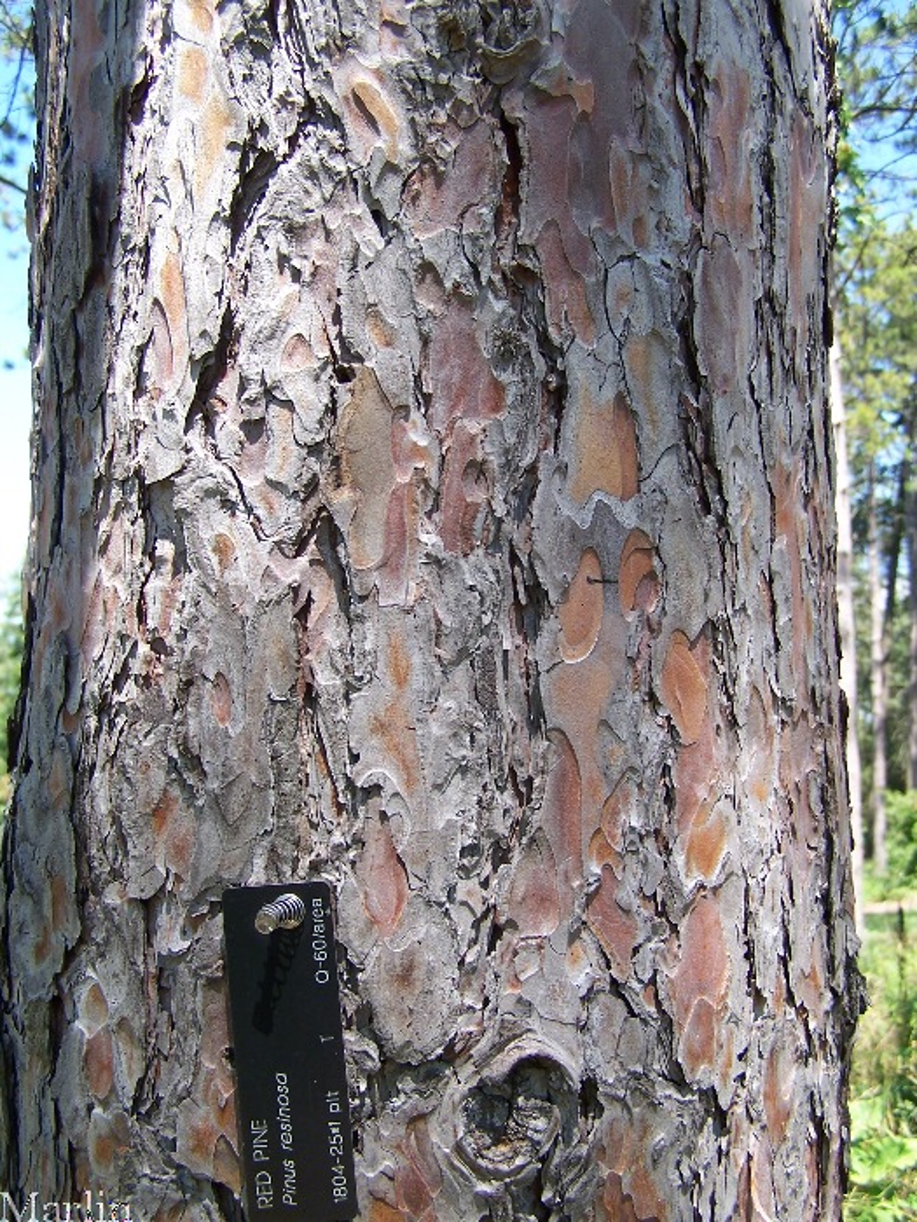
> In the actual world, the point at (337, 205) is how far from the black label tag at (290, 1057) in cm? Number only.
25.7
> what depth is the point at (220, 285) at
(Unit: cm) Number only.
52.8
> dist the point at (187, 126) to the point at (584, 955) in cm? Number only.
28.2
